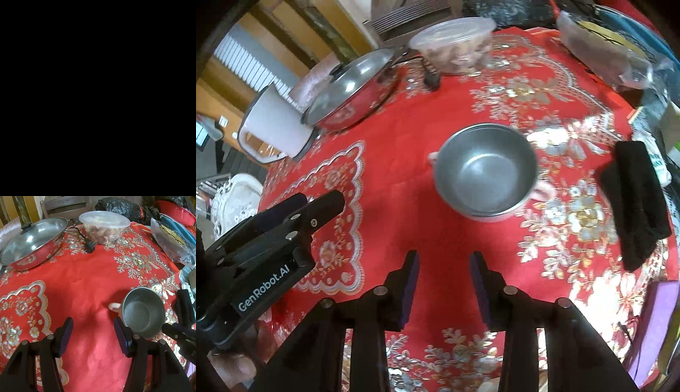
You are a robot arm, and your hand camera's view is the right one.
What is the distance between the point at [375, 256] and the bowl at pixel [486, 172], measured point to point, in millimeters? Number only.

176

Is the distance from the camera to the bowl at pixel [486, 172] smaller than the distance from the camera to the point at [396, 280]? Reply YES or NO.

NO

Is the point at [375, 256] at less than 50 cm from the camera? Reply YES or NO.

YES

